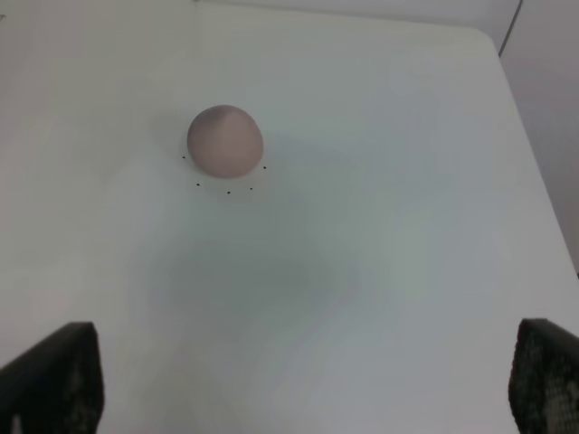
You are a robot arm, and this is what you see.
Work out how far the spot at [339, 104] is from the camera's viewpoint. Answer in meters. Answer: approx. 0.542 meters
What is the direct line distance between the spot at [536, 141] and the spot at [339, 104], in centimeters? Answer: approx. 34.8 centimeters
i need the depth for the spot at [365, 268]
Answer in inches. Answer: approx. 16.3 inches
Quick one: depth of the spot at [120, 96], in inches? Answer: approx. 20.6 inches
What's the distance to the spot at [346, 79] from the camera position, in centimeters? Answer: approx. 57.0 centimeters
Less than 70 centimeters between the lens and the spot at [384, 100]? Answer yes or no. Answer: yes
